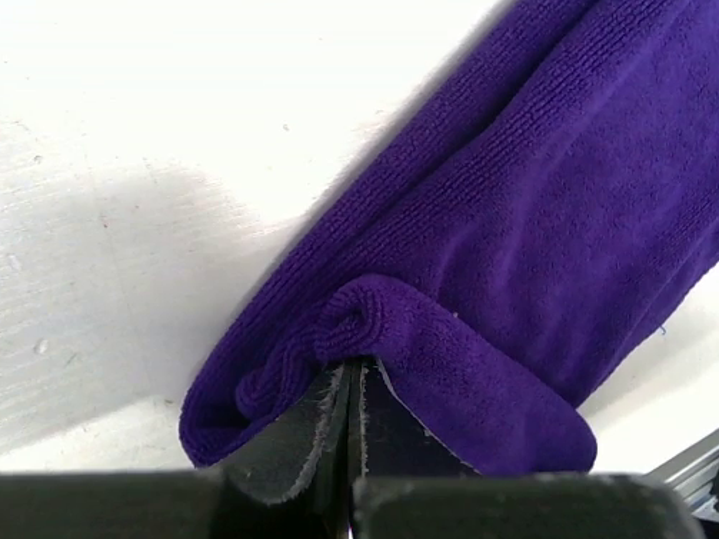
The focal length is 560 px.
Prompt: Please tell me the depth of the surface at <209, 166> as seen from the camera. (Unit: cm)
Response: Roughly 12 cm

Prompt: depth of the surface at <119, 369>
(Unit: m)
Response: Roughly 0.14 m

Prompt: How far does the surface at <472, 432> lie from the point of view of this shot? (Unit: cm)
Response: Roughly 17 cm

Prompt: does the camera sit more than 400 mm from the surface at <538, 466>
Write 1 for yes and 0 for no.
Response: 0

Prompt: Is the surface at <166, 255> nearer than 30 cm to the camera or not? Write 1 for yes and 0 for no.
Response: 1

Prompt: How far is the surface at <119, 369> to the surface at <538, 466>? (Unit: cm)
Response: Roughly 15 cm

